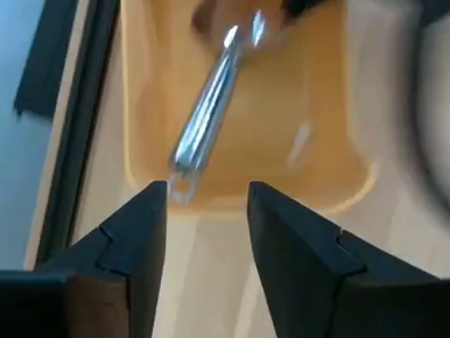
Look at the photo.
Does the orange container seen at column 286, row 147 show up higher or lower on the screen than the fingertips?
higher
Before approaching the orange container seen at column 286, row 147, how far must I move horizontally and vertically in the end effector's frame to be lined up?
7.7 cm right, then 5.5 cm down
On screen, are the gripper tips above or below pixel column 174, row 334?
above
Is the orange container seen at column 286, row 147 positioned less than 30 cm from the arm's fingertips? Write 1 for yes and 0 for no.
1
